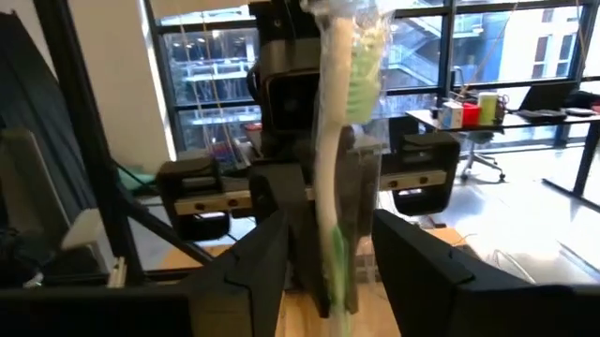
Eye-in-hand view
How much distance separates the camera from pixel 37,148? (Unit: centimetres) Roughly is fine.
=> Somewhere near 113 cm.
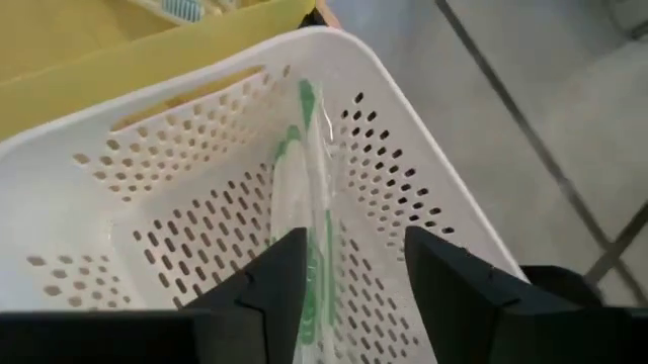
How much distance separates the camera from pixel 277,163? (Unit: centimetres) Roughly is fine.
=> Somewhere near 20 cm.
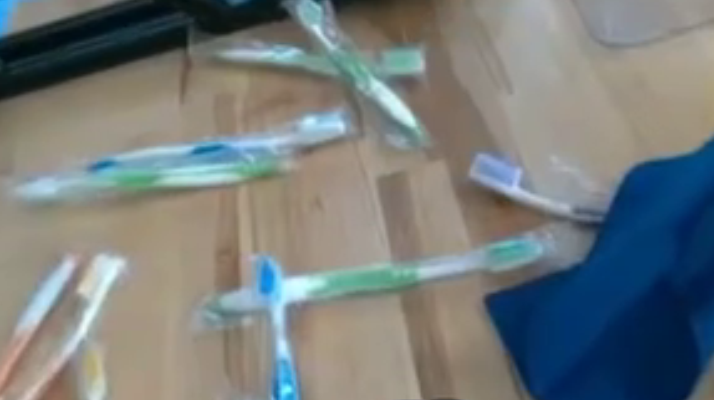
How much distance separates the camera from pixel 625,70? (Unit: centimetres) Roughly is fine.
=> Somewhere near 52 cm.
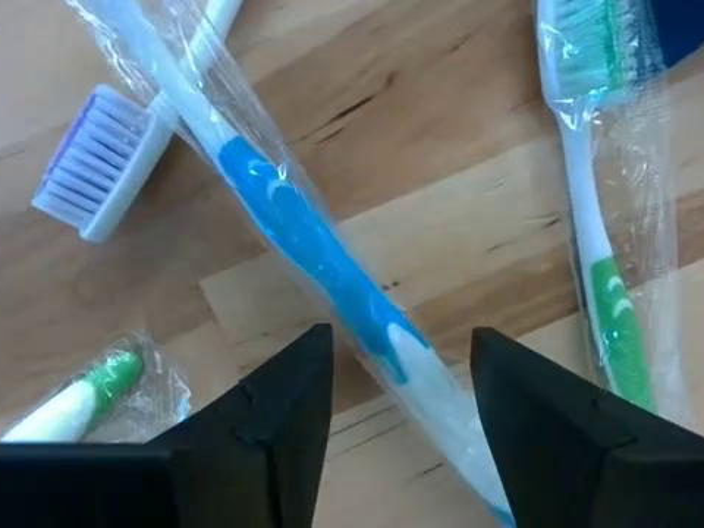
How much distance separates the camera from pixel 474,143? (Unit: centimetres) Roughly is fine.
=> Somewhere near 11 cm.
